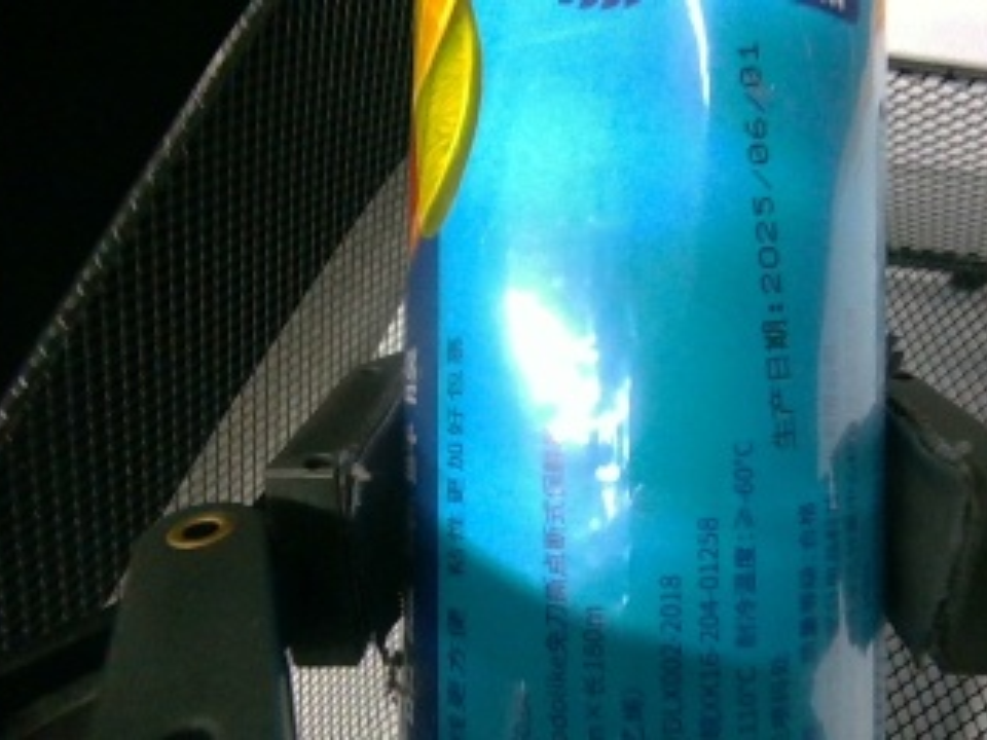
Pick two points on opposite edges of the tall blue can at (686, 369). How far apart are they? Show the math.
Actual size ≈ 5.0 cm
Edge pixels: (421, 369), (883, 369)
Apparent size = 883 - 421 = 462 px
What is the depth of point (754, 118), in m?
0.061
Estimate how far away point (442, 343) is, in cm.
6.7
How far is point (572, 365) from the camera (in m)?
0.063
